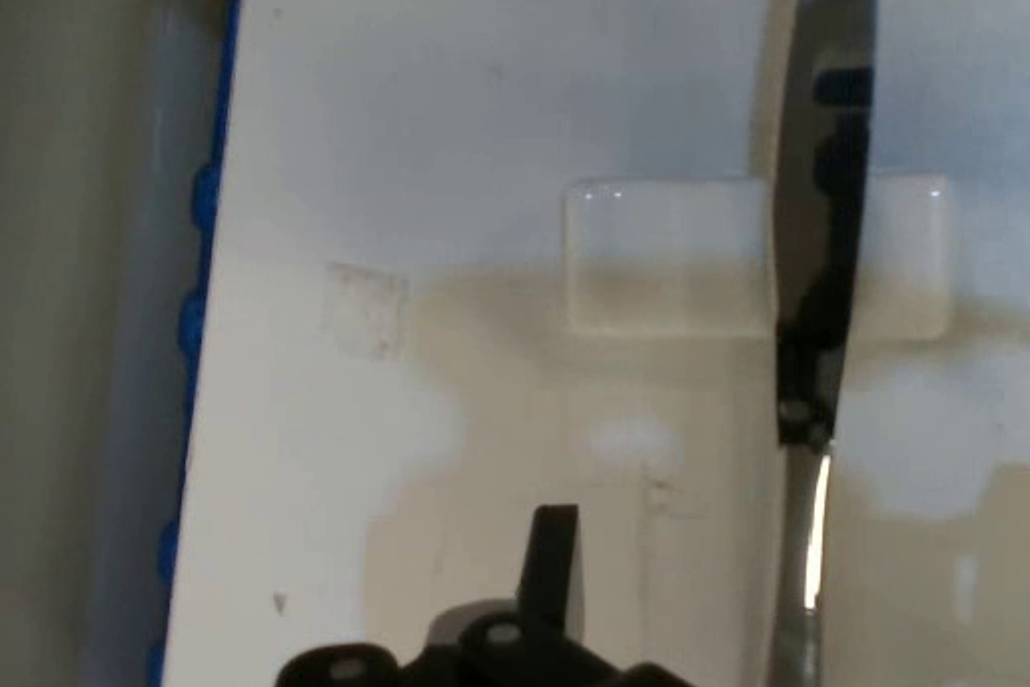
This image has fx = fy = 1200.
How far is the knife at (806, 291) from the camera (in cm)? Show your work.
True span ≈ 1.4 cm
Opposite edges: (777, 289), (850, 295)
Span in the image = √((850 − 777)² + (295 − 289)²) = 73 px
Depth = focal length × true span ÷ span in the image = 1200 × 1.4 ÷ 73 = 23.0 cm
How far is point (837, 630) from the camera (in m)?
0.250
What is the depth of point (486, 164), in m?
0.260
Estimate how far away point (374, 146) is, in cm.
26.5
